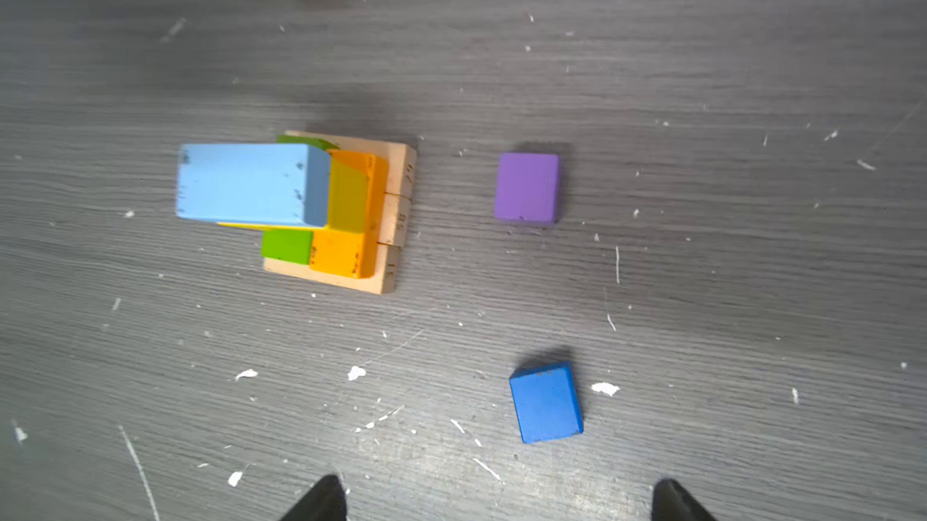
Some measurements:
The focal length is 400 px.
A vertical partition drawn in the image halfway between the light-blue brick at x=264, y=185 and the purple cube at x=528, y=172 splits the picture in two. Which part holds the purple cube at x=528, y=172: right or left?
right

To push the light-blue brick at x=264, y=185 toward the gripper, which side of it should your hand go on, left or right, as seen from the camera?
left

